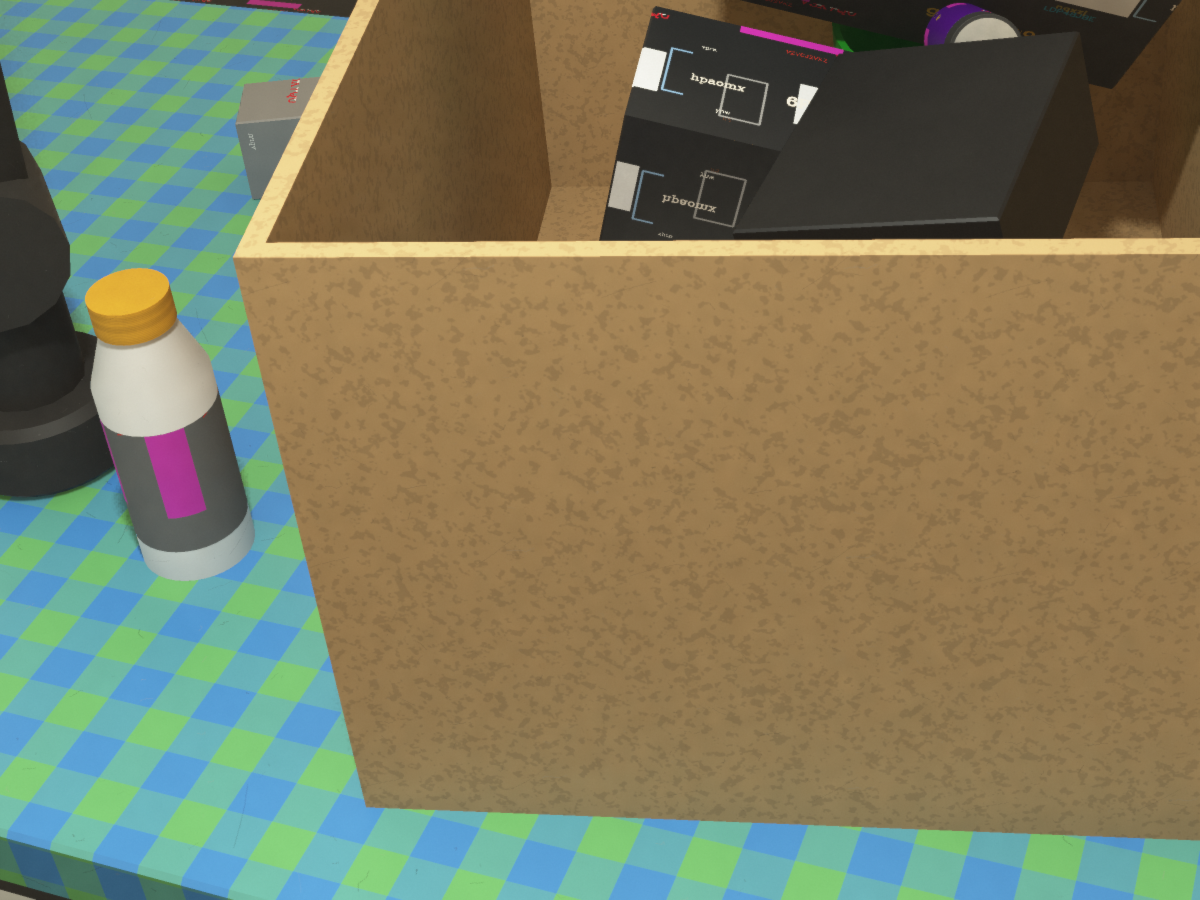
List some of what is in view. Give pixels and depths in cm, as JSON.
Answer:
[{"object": "box", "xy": [936, 146], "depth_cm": 57.4}]

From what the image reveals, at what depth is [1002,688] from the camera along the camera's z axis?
1.888ft

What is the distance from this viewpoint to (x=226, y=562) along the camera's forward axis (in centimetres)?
74.6

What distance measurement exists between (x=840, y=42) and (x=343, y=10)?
2153mm

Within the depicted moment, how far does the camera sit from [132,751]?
2.220ft

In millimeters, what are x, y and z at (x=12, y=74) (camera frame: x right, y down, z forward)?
(-335, -214, 1099)

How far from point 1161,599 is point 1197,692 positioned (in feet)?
0.130

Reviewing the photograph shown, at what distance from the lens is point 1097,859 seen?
60.5 centimetres

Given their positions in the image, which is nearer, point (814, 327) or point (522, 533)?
point (814, 327)

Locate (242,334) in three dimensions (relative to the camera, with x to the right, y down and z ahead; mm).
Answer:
(-162, -52, 874)

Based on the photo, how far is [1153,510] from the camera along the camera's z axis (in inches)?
20.70

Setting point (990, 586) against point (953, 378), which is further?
point (990, 586)

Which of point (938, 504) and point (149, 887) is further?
point (149, 887)

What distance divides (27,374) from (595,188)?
30.0cm

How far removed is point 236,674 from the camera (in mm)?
702

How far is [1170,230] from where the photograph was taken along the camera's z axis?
0.841 m

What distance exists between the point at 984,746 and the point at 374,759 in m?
0.196

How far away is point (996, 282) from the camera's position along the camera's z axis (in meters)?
0.486
